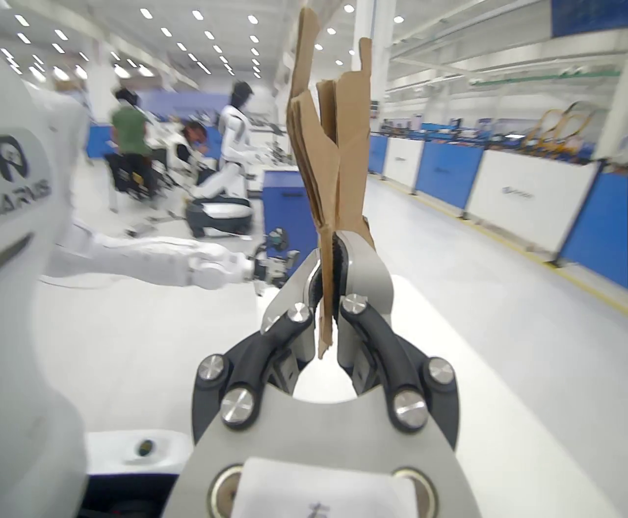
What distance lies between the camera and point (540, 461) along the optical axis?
16.72 inches

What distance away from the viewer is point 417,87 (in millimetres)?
5752

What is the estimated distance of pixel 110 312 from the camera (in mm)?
1527

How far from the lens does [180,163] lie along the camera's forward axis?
3254 millimetres

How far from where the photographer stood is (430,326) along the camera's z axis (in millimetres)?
764

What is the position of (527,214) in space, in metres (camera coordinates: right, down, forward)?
(2.733, -0.427, 3.029)

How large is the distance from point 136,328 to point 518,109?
6.02 m

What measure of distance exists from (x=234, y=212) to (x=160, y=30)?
19.345 feet

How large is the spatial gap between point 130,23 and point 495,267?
8380 mm

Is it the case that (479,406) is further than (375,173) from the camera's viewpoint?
No

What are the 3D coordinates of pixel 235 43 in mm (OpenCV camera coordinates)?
(-2187, -5210, 5770)

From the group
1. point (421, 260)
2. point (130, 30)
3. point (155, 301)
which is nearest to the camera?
point (155, 301)

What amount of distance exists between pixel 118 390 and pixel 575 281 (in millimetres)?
4050

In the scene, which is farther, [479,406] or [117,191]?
[117,191]

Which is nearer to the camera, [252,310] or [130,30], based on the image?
[252,310]

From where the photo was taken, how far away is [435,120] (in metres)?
5.53

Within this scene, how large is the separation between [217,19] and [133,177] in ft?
14.45

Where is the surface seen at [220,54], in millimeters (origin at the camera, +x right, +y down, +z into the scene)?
(-2601, -4978, 5827)

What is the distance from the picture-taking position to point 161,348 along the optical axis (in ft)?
4.34

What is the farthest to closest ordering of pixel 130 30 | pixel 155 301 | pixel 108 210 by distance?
pixel 130 30
pixel 108 210
pixel 155 301

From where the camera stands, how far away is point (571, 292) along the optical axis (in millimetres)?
2256

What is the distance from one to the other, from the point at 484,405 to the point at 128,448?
958 millimetres

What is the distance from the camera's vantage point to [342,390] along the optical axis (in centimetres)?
54.8
